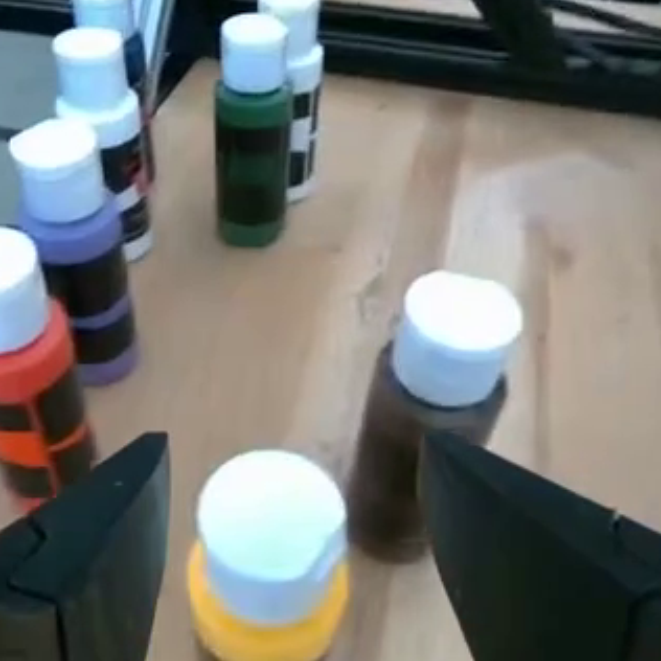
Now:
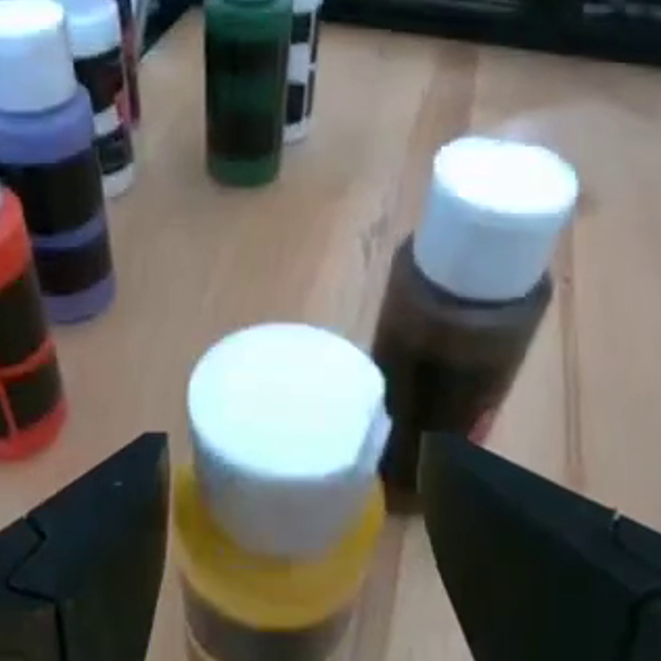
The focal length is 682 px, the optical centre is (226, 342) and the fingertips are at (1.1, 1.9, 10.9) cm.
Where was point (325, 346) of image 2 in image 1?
[307, 480]
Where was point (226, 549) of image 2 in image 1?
[225, 616]
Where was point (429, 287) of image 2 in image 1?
[405, 393]
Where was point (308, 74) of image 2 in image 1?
[309, 142]
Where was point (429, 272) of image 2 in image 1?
[404, 383]
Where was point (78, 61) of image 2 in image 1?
[105, 154]
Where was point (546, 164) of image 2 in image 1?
[495, 299]
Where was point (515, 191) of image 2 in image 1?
[469, 327]
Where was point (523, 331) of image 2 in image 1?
[482, 427]
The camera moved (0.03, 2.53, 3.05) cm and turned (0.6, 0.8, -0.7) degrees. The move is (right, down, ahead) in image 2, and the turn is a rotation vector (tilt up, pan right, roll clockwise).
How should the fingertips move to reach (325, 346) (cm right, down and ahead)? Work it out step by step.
In image 1: (307, 480)
Lens distortion: small
Corrected for the turn = (307, 480) rotated by (-0.6, -0.8, 0.7) degrees = (296, 488)
Shift in y = 488 - 346 = 142 px
Pixels from centre = 488 - 342 = 146 px
Depth = (focal length · move down - pixels from centre · move ahead) / shift = (682 · 2.53 - 146 · 3.05) / 142 = (1725.46 - 445.3) / 142 = 1280.16 / 142 = 9.0 cm
Right of the camera = (x - centre x) · depth / focal length = (325 - 226) · 9.0 / 682 = 1.3 cm
Down from the camera = (y - centre y) · depth / focal length = (346 - 342) · 9.0 / 682 = 0.1 cm
Offset = (right, down, depth) - fingertips = (1.3, 0.1, 9.0) - (1.1, 1.9, 10.9) = (0.2, -1.8, -1.9) cm
Would closing now pinch that exact spot? no
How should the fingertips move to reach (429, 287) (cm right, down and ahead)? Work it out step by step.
In image 1: (405, 393)
Lens distortion: small
Corrected for the turn = (405, 393) rotated by (-0.6, -0.8, 0.7) degrees = (394, 402)
Shift in y = 402 - 287 = 115 px
Pixels from centre = 402 - 342 = 60 px
Depth = (focal length · move down - pixels from centre · move ahead) / shift = (682 · 2.53 - 60 · 3.05) / 115 = (1725.46 - 183) / 115 = 1542.46 / 115 = 13.4 cm
Right of the camera = (x - centre x) · depth / focal length = (429 - 226) · 13.4 / 682 = 4.0 cm
Down from the camera = (y - centre y) · depth / focal length = (287 - 342) · 13.4 / 682 = -1.1 cm
Offset = (right, down, depth) - fingertips = (4.0, -1.1, 13.4) - (1.1, 1.9, 10.9) = (2.9, -3.0, 2.5) cm
Would closing now pinch that exact spot? no
